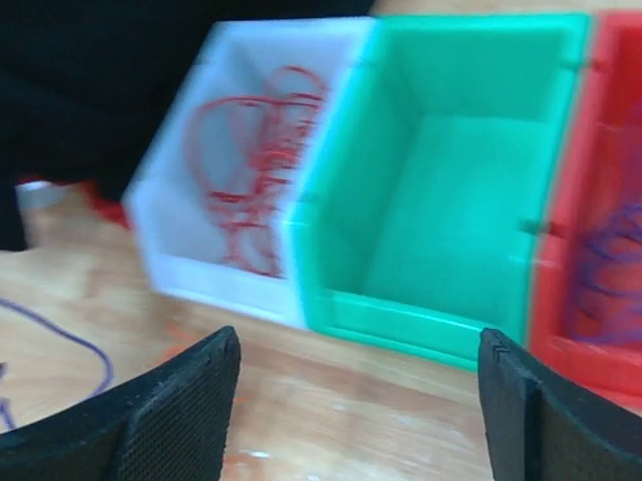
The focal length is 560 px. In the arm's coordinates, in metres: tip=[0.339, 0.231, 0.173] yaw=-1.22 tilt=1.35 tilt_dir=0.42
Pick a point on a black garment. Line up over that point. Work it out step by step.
Black garment: pixel (13, 61)
Where the gripper would land: (474, 445)
Error right in the image ≈ -0.215 m
Error up in the image ≈ 0.194 m
Image right, in the arm's axes = (cos(yaw), sin(yaw)) = (cos(-1.22), sin(-1.22)) = (0.344, -0.939)
Image up, in the arm's axes = (-sin(yaw), cos(yaw)) = (0.939, 0.344)
Move = error right × image right + error up × image up = -0.215 × (0.344, -0.939) + 0.194 × (0.939, 0.344) = (0.108, 0.269) m
New position = tip + move = (0.339, 0.231) + (0.108, 0.269) = (0.447, 0.500) m
Length of the move = √(0.108² + 0.269²) = 0.290 m
Lined up to begin with (within 0.02 m)? 0.290 ≥ 0.02, so no
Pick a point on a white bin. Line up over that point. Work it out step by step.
White bin: pixel (251, 48)
Where the gripper would land: (474, 445)
Error right in the image ≈ -0.119 m
Error up in the image ≈ 0.254 m
Image right, in the arm's axes = (cos(yaw), sin(yaw)) = (cos(-1.22), sin(-1.22)) = (0.344, -0.939)
Image up, in the arm's axes = (-sin(yaw), cos(yaw)) = (0.939, 0.344)
Move = error right × image right + error up × image up = -0.119 × (0.344, -0.939) + 0.254 × (0.939, 0.344) = (0.198, 0.199) m
New position = tip + move = (0.339, 0.231) + (0.198, 0.199) = (0.537, 0.430) m
Length of the move = √(0.198² + 0.199²) = 0.281 m
Lined up to begin with (within 0.02 m)? 0.281 ≥ 0.02, so no
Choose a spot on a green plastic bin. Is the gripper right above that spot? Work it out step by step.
Green plastic bin: pixel (420, 213)
Where the gripper would land: (474, 445)
Error right in the image ≈ -0.023 m
Error up in the image ≈ 0.141 m
Image right, in the arm's axes = (cos(yaw), sin(yaw)) = (cos(-1.22), sin(-1.22)) = (0.344, -0.939)
Image up, in the arm's axes = (-sin(yaw), cos(yaw)) = (0.939, 0.344)
Move = error right × image right + error up × image up = -0.023 × (0.344, -0.939) + 0.141 × (0.939, 0.344) = (0.124, 0.070) m
New position = tip + move = (0.339, 0.231) + (0.124, 0.070) = (0.463, 0.301) m
Length of the move = √(0.124² + 0.070²) = 0.142 m
Lined up (within 0.02 m)? 0.142 ≥ 0.02, so no
